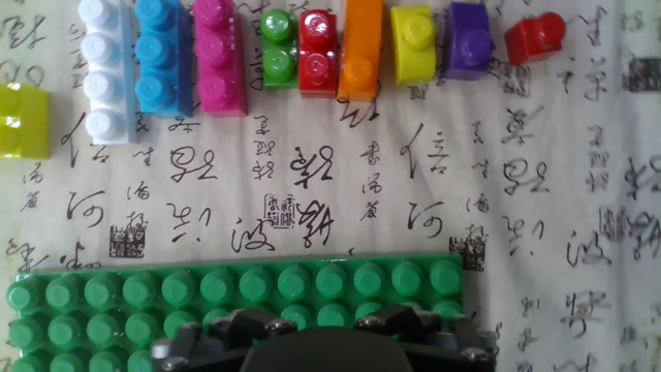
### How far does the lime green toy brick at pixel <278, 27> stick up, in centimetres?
It's 3.8 cm tall.

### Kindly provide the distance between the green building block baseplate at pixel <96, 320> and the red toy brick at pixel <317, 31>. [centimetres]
About 29.7 cm, straight-line.

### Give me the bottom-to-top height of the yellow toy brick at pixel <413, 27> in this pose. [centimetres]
I'd say 5.6 cm.

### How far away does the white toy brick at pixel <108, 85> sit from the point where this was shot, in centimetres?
It's roughly 39.0 cm from the lens.

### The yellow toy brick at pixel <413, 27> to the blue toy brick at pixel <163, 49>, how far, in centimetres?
~19.7 cm

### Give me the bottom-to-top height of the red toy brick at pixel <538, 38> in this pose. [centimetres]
I'd say 4.8 cm.

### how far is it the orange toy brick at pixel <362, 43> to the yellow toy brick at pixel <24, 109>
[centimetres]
Roughly 28.8 cm in a straight line.

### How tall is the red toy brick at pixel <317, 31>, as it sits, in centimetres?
Its top is 5.6 cm up.

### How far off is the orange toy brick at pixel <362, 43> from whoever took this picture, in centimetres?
The camera is 38.6 cm from the orange toy brick at pixel <362, 43>.

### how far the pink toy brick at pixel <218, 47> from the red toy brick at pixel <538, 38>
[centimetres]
I get 25.7 cm.

